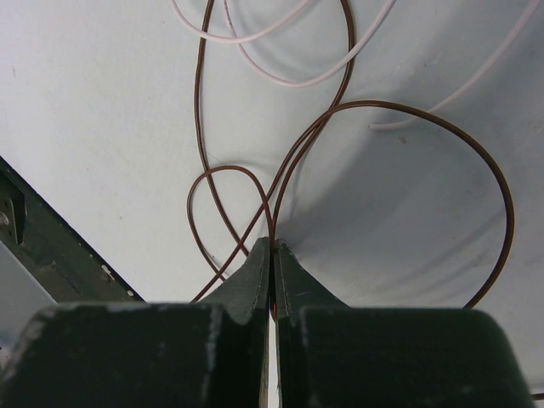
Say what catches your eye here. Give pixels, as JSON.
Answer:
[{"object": "brown cable", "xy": [392, 103]}]

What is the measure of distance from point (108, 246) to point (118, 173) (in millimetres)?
71

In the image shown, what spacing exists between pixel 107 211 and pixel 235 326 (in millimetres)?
212

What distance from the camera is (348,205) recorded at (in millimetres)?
127

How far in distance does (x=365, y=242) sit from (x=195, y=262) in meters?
0.105

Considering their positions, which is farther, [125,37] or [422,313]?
[125,37]

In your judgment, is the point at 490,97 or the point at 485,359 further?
the point at 490,97

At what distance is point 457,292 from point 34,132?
276 millimetres

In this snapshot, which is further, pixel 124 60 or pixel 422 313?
pixel 124 60

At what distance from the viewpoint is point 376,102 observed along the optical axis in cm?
10.6

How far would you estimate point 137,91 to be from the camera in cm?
16.2

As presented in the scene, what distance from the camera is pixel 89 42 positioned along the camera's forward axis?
167 mm

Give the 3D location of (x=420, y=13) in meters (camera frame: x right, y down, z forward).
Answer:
(0.040, -0.054, 0.092)

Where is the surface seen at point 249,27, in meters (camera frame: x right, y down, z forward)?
(-0.010, -0.065, 0.120)

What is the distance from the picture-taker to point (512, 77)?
8.7cm

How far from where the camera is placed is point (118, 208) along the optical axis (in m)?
0.213

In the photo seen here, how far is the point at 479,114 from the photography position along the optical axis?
0.094m

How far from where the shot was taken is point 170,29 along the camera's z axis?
0.452 feet
